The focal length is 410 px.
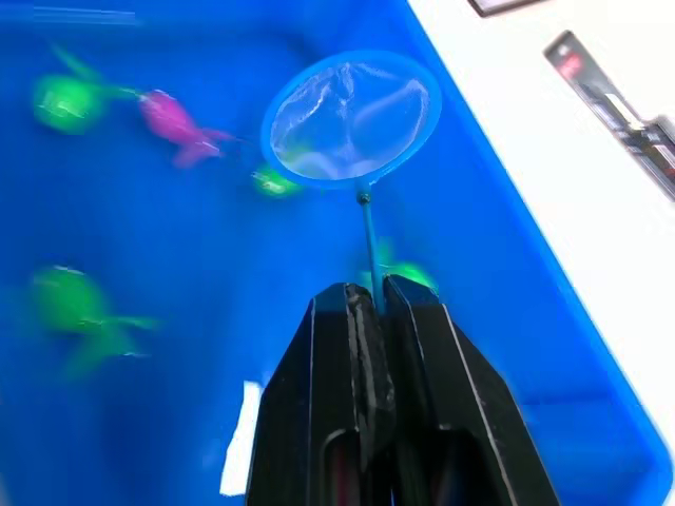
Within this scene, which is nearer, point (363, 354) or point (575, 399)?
point (363, 354)

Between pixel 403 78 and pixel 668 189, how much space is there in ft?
1.246

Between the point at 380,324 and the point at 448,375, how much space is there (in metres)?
0.018

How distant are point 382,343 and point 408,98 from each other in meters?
0.122

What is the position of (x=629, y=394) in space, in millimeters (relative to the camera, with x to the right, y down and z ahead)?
(114, 57, 159)

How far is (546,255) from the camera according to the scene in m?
0.173

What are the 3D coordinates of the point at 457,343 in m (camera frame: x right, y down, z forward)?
(0.019, 0.015, 0.067)

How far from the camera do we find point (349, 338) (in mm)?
68

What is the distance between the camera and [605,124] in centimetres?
41.6

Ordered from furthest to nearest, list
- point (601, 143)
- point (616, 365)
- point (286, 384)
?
point (601, 143) > point (616, 365) > point (286, 384)

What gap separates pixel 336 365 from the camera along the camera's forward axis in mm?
64

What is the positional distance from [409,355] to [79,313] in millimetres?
117

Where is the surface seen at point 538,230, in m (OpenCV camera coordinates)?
(0.085, -0.008, 0.173)

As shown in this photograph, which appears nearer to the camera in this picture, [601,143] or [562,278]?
[562,278]

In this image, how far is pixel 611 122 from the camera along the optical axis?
1.372 ft

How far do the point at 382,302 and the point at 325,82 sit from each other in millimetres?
118

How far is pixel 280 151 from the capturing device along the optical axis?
170 mm

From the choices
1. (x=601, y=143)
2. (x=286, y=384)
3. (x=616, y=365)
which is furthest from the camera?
(x=601, y=143)

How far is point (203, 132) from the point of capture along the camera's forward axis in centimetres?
18.5

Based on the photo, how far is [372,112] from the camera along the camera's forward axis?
172 mm

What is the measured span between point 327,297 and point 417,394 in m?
0.026

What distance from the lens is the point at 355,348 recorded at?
68mm

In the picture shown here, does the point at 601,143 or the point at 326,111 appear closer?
the point at 326,111
